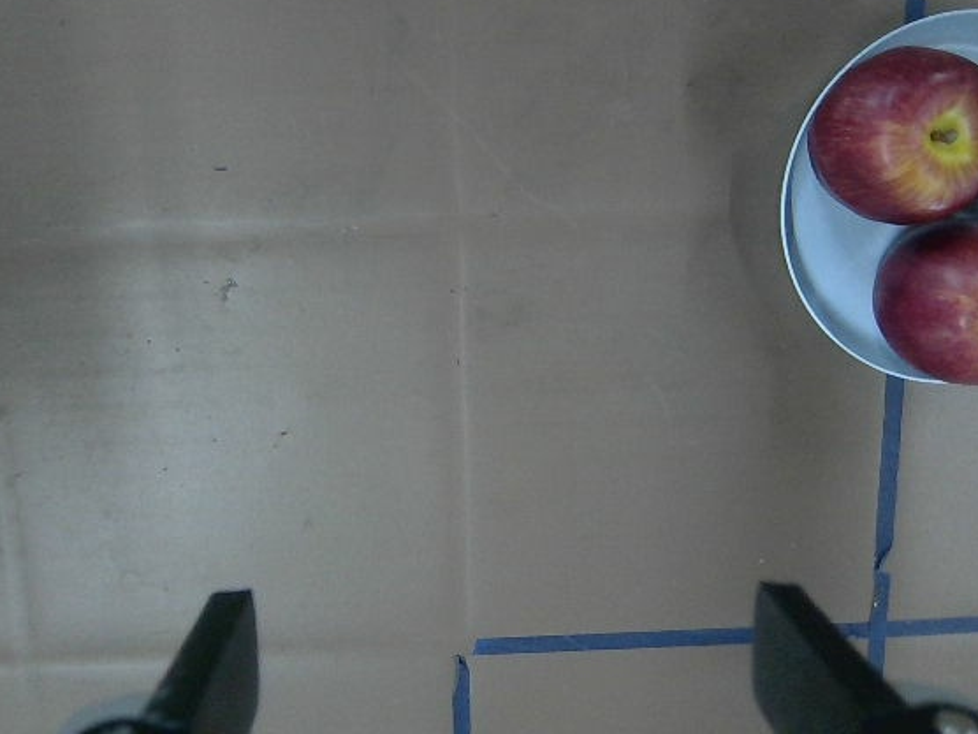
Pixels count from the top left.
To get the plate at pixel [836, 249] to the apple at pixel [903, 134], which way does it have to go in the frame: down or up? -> Up.
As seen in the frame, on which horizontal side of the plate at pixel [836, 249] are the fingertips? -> Left.
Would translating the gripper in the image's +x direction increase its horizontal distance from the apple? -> No.
